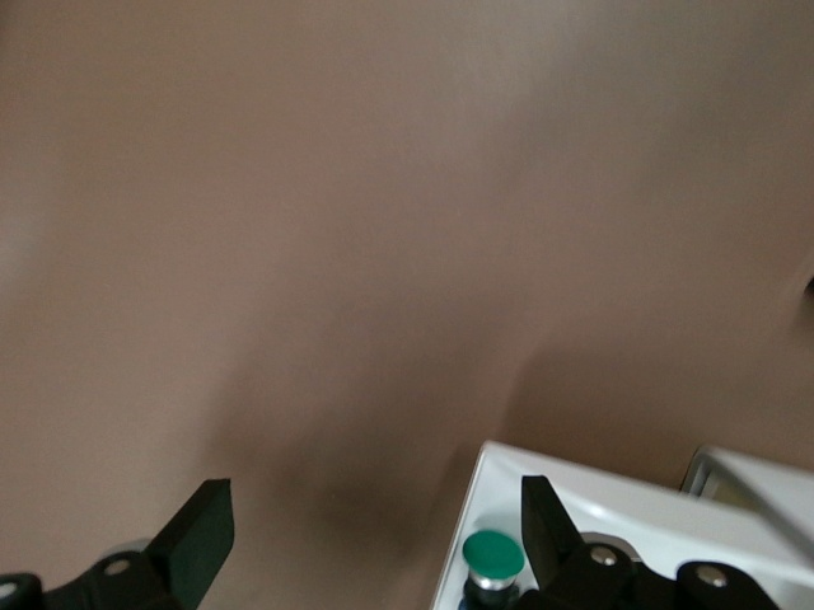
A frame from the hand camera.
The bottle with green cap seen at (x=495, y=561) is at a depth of 30cm.
